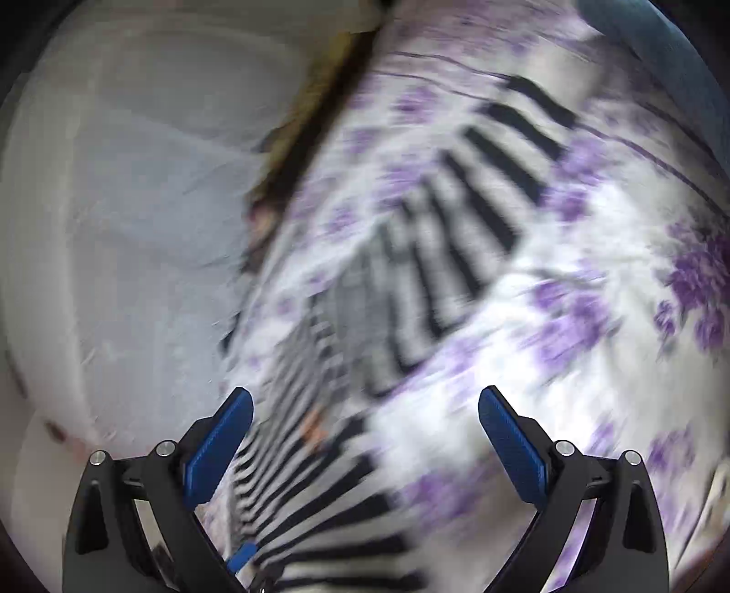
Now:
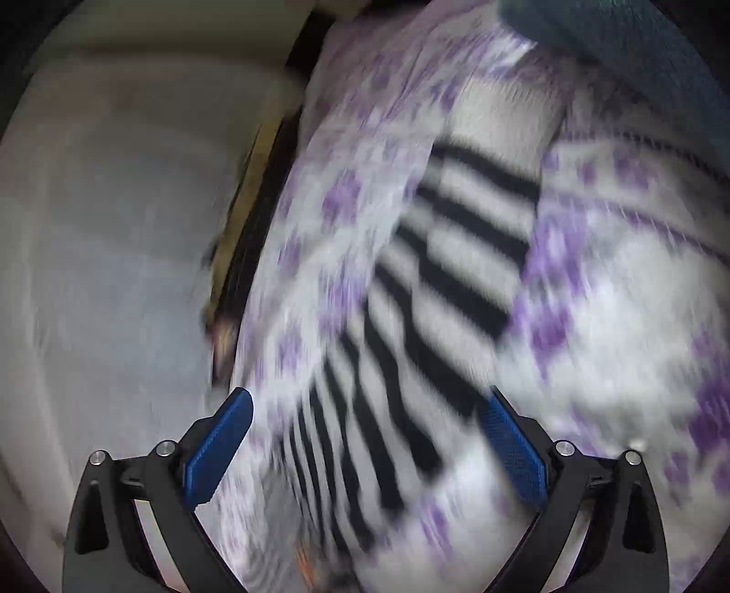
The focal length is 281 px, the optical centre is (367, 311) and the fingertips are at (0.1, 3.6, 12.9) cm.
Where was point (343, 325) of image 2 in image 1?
[400, 199]
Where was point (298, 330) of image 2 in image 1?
[355, 203]
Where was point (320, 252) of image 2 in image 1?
[387, 142]
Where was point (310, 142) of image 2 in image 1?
[386, 57]
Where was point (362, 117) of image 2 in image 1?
[442, 46]
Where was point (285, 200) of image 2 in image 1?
[357, 99]
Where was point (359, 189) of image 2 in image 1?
[433, 98]
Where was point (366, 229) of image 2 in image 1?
[435, 127]
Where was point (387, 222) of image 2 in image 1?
[456, 124]
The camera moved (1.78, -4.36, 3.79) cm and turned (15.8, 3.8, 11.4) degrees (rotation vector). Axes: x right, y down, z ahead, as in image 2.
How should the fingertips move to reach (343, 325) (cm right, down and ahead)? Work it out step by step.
In image 1: (400, 199)
Lens distortion: too large to triangulate
Depth ≈ 20.6 cm
Right of the camera = (x − centre x) × depth ÷ focal length = (343 − 367) × 20.6 ÷ 281 = -1.8 cm
Down from the camera = (y − centre y) × depth ÷ focal length = (325 − 311) × 20.6 ÷ 281 = 1.0 cm
Offset = (right, down, depth) − fingertips = (-1.8, 1.0, 20.6) − (0.1, 3.6, 12.9) = (-1.9, -2.6, 7.7) cm
Would the fingertips close on that exact spot? no
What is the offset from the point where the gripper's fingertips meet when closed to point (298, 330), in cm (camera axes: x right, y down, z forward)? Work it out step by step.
In image 1: (355, 203)
Lens distortion: too large to triangulate
Depth ≈ 26.0 cm
Right of the camera ≈ -6.5 cm
Down from the camera ≈ 1.9 cm
Offset = (right, down, depth) − fingertips = (-6.5, 1.9, 26.0) − (0.1, 3.6, 12.9) = (-6.6, -1.7, 13.1) cm
Would the fingertips close on that exact spot? no
